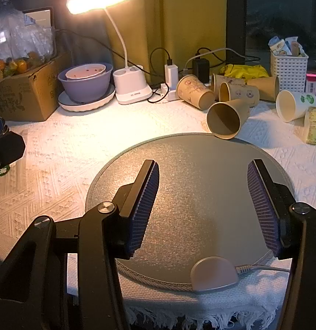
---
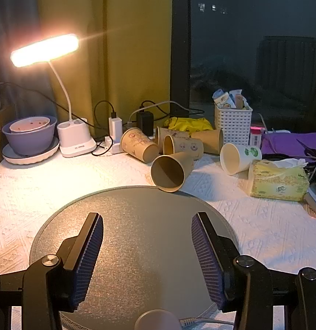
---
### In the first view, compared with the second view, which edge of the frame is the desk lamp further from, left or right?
Left.

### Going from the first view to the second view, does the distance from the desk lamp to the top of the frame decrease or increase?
Increase.

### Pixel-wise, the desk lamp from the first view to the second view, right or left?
Left.

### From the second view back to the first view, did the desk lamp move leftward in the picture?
No.

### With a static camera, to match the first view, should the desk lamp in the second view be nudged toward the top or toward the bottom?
Toward the top.

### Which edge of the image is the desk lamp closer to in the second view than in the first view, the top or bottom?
Bottom.

